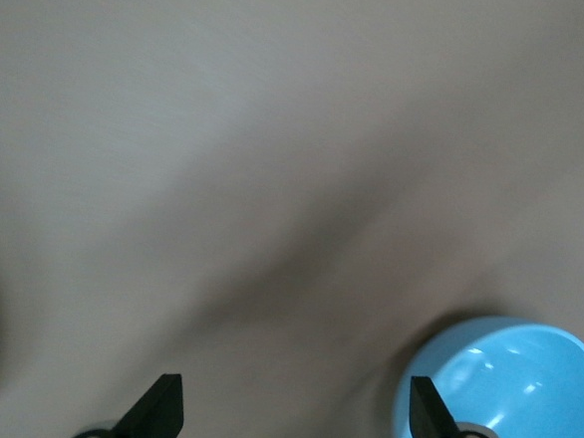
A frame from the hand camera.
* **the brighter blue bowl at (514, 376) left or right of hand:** right
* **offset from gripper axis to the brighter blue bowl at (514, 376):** right: 15.0 centimetres; down: 4.7 centimetres
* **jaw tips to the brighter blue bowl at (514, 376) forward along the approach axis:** 11.0 centimetres
